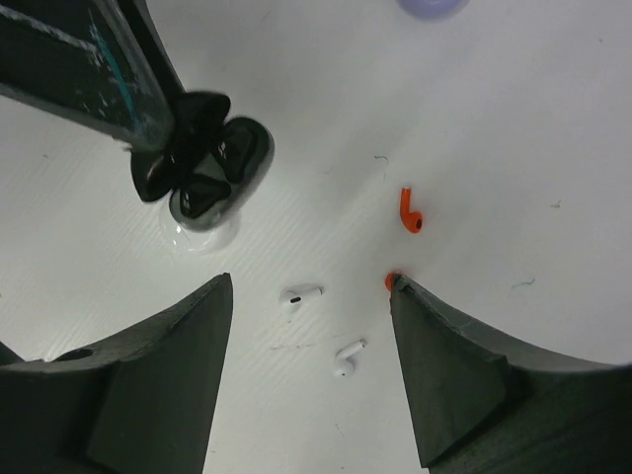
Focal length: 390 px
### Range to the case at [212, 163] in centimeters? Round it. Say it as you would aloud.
fourteen centimetres

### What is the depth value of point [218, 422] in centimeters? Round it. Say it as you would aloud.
thirty-one centimetres

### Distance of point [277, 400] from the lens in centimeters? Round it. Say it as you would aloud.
thirty centimetres

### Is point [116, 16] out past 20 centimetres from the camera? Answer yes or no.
no

